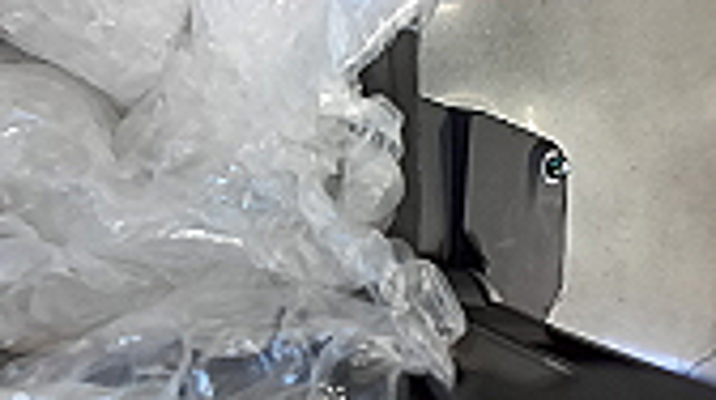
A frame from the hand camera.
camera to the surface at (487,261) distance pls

Around 578 millimeters

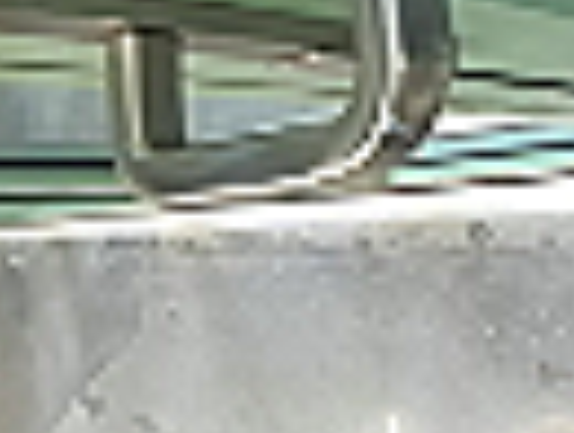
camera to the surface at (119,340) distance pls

Around 2564 millimeters

